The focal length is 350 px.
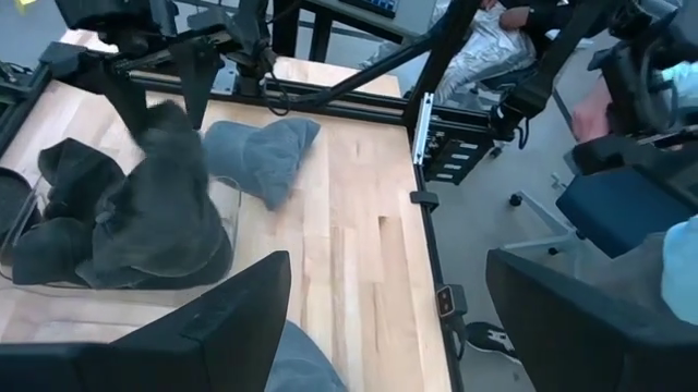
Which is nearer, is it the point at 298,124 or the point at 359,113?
the point at 298,124

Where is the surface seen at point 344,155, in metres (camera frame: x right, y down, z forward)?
(-0.016, -0.094, 0.742)

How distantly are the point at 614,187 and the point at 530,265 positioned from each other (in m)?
1.63

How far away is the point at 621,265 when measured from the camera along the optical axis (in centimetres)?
88.3

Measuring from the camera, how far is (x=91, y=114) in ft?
2.10

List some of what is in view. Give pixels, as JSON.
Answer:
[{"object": "person", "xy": [684, 272]}]

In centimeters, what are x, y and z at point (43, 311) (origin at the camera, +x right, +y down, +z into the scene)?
(-41.1, 15.0, 46.4)

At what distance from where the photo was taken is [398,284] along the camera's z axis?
614 millimetres

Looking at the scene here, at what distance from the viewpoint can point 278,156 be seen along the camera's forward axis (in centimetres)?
61.2

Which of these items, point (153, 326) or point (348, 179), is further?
point (348, 179)

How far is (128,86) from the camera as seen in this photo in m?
0.35

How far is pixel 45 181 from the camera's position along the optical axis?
446 mm

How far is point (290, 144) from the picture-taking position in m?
0.63

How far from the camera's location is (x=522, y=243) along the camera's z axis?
5.626ft

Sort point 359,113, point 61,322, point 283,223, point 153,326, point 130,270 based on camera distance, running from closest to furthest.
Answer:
point 153,326
point 130,270
point 61,322
point 283,223
point 359,113

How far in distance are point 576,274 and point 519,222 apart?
0.37 metres

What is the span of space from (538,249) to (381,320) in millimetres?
1465

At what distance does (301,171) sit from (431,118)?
357 mm
